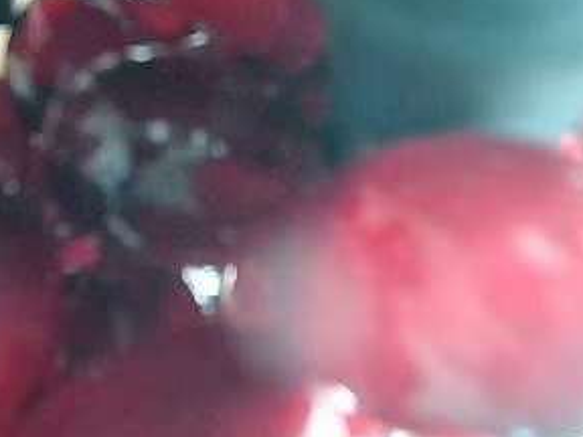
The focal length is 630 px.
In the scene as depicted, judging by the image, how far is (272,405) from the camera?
83 millimetres

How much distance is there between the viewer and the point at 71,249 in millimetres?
101

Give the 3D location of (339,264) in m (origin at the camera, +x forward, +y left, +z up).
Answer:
(0.081, -0.006, -0.005)

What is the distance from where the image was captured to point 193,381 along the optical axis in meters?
0.084

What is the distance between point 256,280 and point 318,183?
1.7 centimetres

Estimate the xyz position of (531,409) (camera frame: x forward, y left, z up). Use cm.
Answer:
(7.8, -2.6, -2.1)

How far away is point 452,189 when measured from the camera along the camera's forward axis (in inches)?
3.02

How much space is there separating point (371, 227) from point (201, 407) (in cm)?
3.1

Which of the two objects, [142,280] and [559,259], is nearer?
[559,259]

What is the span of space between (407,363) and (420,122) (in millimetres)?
30

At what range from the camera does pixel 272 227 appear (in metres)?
0.087

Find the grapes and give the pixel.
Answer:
(130, 278)

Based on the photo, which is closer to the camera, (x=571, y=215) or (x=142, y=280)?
(x=571, y=215)

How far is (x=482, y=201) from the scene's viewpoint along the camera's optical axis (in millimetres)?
76

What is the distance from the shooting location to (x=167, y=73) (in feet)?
0.318

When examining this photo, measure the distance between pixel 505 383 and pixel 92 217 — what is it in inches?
2.41

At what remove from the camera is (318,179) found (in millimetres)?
94
